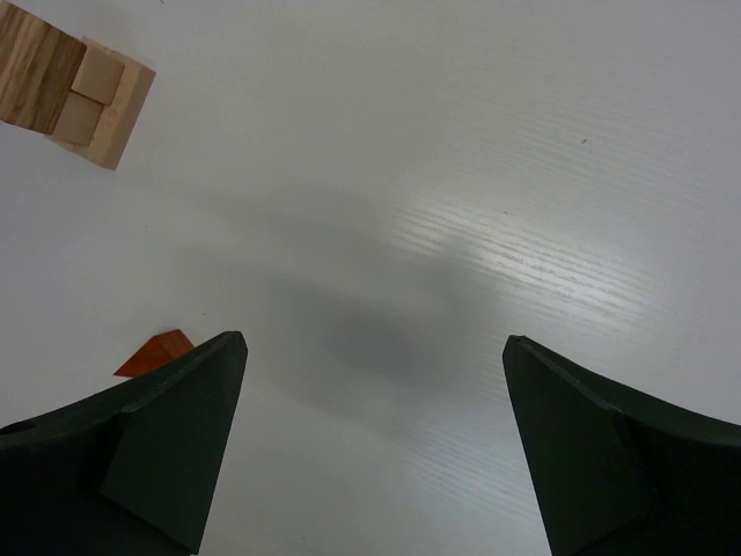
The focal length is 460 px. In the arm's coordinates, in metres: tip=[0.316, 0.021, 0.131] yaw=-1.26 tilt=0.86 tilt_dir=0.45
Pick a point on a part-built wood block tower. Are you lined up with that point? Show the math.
Part-built wood block tower: pixel (71, 89)
Where the gripper would land if it went straight down: (409, 314)
Offset right in the image: about -0.202 m
Offset up in the image: about 0.140 m
Image right, in the arm's axes = (cos(yaw), sin(yaw)) = (cos(-1.26), sin(-1.26)) = (0.306, -0.952)
Image up, in the arm's axes = (-sin(yaw), cos(yaw)) = (0.952, 0.306)
Move = offset right * image right + offset up * image up = -0.202 * (0.306, -0.952) + 0.140 * (0.952, 0.306) = (0.071, 0.235) m
Target = tip + move = (0.316, 0.021) + (0.071, 0.235) = (0.387, 0.256) m
Length of the move = sqrt(0.071^2 + 0.235^2) = 0.245 m
Lined up (within 0.02 m)? 0.245 >= 0.02, so no
